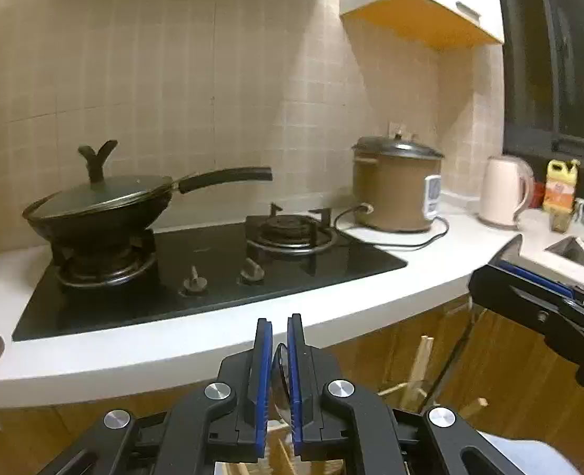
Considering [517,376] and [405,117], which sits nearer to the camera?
[517,376]

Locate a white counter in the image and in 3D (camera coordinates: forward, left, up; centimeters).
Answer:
(155,346), at (36.5, 17.1, -13.6)

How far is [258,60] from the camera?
0.855 metres

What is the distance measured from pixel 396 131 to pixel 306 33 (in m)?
0.500

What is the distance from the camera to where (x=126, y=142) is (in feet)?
2.488

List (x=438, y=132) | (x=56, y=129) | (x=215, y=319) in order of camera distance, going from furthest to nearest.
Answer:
(x=438, y=132) > (x=56, y=129) > (x=215, y=319)

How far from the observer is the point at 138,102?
0.741 metres

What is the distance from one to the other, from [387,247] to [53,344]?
0.681m

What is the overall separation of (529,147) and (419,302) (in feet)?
3.764

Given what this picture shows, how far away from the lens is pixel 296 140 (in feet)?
3.240

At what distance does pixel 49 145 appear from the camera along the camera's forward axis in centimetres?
65.5

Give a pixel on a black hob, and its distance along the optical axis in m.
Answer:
[202, 278], 0.511 m

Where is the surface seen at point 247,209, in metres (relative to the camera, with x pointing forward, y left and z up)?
(0.977, 0.136, 0.086)

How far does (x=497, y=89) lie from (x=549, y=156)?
36.4 cm

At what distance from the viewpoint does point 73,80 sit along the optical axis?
63.5 cm

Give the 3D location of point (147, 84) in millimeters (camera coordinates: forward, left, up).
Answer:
(737, 381, 413)

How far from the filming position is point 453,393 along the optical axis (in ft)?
2.781

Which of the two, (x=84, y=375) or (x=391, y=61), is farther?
(x=391, y=61)

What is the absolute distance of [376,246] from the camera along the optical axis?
0.731m
